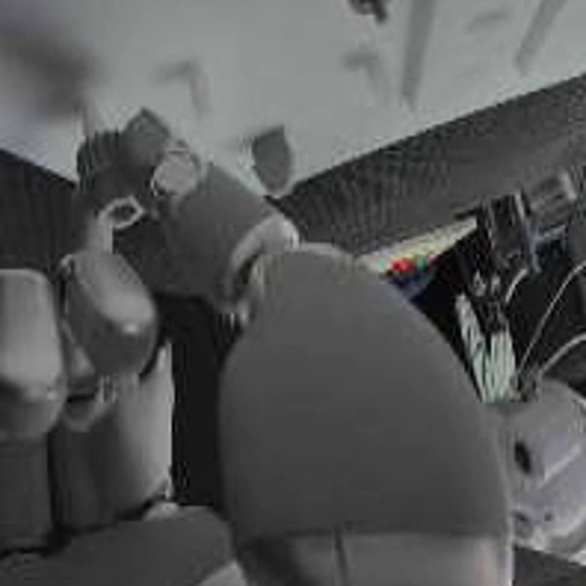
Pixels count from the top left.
**Question:** distance from camera to the spot at [332, 152]?
**Answer:** 0.238m

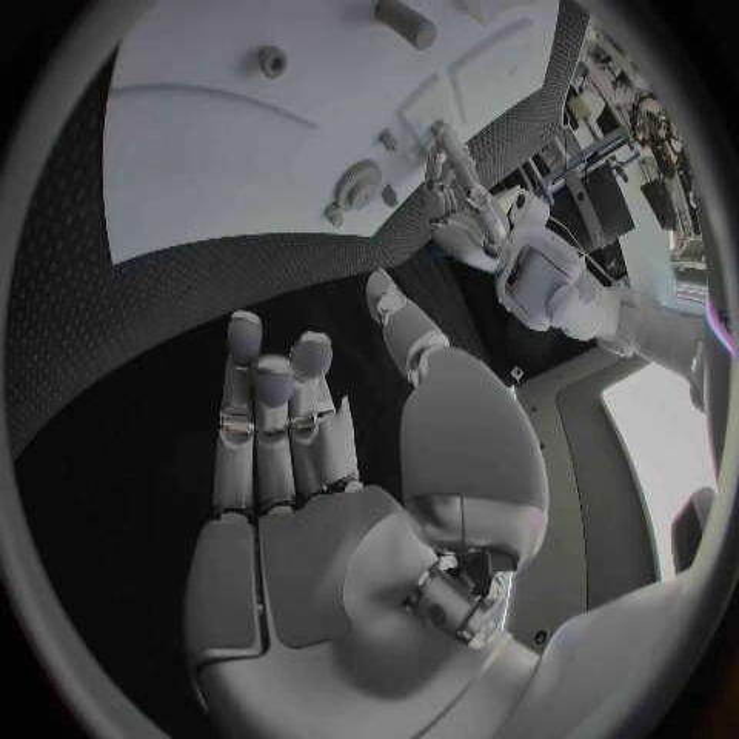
**Question:** distance from camera to the spot at [291, 150]?
**Answer:** 0.124m

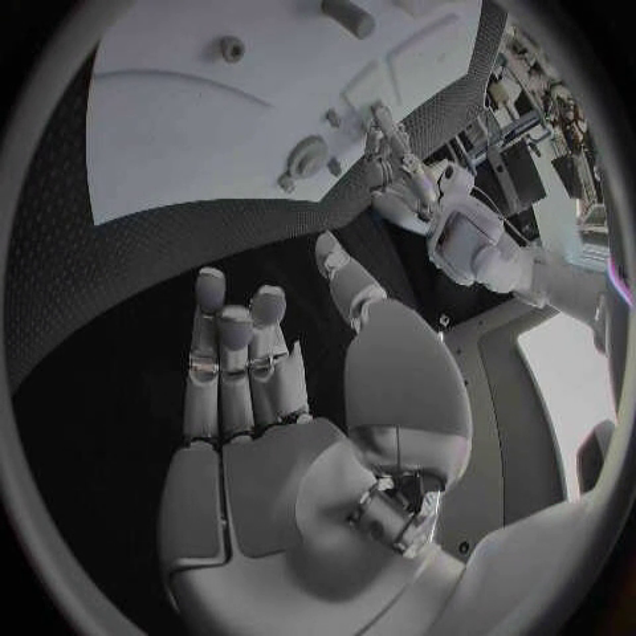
**Question:** distance from camera to the spot at [200, 251]?
**Answer:** 0.239m

